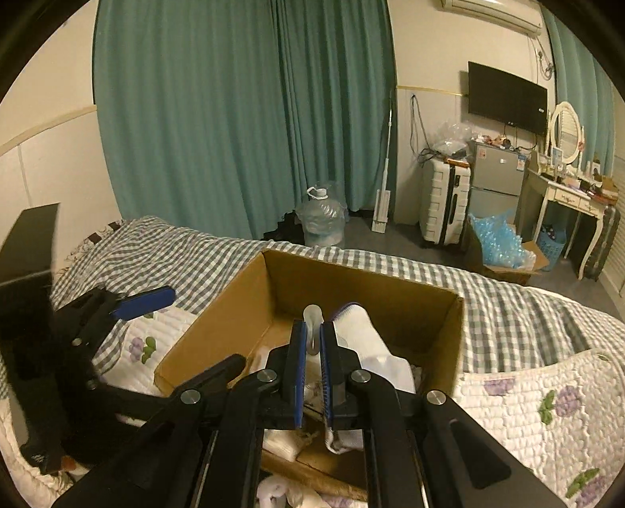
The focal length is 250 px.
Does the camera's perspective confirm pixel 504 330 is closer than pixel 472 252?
Yes

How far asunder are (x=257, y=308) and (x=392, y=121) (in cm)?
187.1

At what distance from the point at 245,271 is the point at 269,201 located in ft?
5.418

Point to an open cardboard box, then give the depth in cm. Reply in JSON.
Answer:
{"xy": [352, 279], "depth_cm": 24.0}

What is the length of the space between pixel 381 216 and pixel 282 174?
0.876 metres

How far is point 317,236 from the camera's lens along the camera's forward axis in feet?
5.128

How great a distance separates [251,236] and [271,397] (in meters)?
1.661

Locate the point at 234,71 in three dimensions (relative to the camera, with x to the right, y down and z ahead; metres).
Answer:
(-0.470, -1.122, 1.137)

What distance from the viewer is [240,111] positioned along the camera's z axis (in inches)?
51.39

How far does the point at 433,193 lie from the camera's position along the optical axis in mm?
1420

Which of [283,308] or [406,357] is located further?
[283,308]

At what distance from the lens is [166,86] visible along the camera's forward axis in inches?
29.89

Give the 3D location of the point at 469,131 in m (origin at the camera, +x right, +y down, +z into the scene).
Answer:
(1.122, -0.895, 1.338)

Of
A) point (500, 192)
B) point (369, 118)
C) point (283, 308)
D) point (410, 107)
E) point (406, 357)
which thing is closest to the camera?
point (406, 357)

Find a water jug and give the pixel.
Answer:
(322, 220)

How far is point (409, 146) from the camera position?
1.666m

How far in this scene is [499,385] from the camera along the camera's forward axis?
196 millimetres

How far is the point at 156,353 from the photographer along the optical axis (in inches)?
11.04

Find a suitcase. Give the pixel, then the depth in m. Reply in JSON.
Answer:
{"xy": [444, 200], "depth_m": 1.411}

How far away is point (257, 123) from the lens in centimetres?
149.1

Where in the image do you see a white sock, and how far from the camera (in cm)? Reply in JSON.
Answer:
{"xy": [372, 347], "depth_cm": 17.9}
